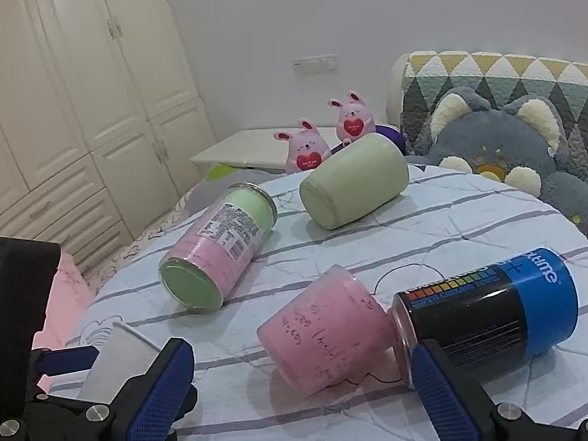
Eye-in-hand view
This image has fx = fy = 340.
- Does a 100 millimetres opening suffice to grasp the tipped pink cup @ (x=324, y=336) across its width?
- Yes
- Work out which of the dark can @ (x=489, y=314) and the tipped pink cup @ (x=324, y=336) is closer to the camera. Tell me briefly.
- That's the dark can.
